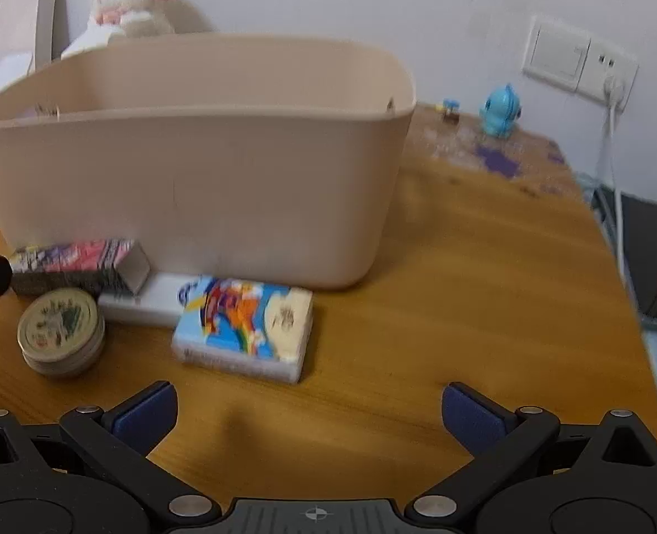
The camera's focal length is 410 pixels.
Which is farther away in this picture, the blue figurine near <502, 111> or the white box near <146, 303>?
The blue figurine
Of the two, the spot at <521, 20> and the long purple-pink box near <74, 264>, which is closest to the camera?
The long purple-pink box near <74, 264>
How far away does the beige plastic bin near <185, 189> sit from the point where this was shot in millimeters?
~189 millimeters
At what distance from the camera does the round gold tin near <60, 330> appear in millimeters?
~187 millimeters
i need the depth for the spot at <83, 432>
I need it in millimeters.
~73 millimeters
